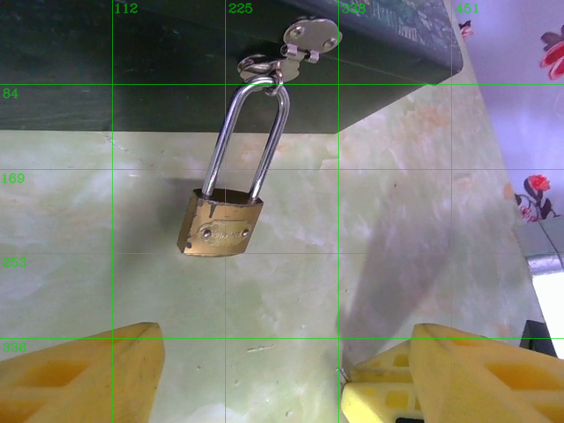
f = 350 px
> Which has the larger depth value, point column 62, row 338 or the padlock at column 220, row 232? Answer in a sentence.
It would be the padlock at column 220, row 232.
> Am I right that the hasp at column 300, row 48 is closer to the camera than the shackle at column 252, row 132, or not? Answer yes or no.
yes
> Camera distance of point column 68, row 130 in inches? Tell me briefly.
Estimated at 4.9in.
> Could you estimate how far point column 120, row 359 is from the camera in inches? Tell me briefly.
Looks like 2.8in.
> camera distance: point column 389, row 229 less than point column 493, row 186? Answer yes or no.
yes
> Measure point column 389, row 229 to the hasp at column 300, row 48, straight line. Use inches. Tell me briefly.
About 6.9in, straight-line.
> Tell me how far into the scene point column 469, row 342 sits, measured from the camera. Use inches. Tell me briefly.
Estimated at 3.1in.
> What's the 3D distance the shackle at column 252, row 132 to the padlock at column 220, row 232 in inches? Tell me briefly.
Estimated: 2.7in.
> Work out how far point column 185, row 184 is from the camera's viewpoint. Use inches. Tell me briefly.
Roughly 6.0in from the viewpoint.
